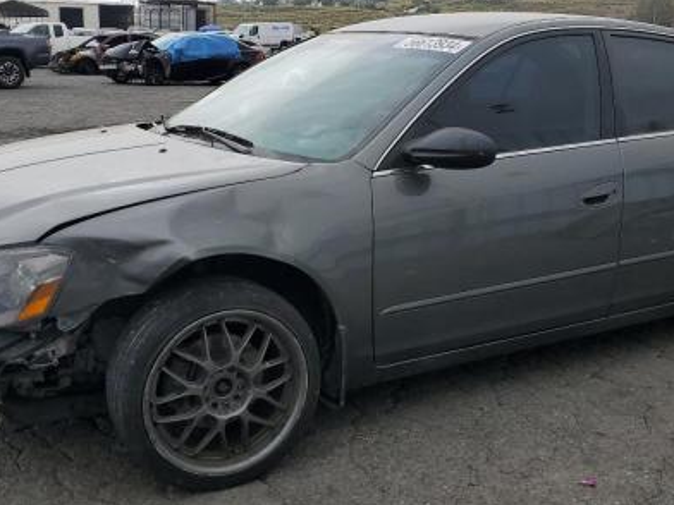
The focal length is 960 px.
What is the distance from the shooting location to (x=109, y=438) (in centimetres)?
351

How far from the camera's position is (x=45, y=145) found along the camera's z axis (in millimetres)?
4022

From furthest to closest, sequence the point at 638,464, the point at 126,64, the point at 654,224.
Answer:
1. the point at 126,64
2. the point at 654,224
3. the point at 638,464

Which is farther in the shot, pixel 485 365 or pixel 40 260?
pixel 485 365

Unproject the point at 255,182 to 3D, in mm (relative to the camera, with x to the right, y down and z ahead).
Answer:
(-276, -236, 3243)

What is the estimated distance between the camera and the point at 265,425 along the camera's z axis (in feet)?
10.7

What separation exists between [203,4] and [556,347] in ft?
150

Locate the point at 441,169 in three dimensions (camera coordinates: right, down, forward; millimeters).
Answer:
(379, -304, 3480)

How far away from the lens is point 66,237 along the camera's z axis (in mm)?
2914

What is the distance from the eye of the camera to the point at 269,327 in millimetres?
3182

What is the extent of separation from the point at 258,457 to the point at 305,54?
2015mm

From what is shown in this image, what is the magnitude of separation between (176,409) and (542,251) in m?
1.60

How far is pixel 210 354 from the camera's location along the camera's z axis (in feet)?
10.3

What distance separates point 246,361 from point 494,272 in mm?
1073

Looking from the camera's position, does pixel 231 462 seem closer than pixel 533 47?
Yes

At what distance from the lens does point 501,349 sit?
12.7ft

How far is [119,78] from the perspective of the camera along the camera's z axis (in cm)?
2568

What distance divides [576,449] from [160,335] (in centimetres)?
161

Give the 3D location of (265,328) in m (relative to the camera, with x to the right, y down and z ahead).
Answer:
(-0.24, 0.25, 3.18)

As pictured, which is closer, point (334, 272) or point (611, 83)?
point (334, 272)

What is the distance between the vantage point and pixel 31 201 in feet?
10.2

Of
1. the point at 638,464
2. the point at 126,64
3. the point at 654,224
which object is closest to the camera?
the point at 638,464

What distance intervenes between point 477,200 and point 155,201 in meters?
1.24
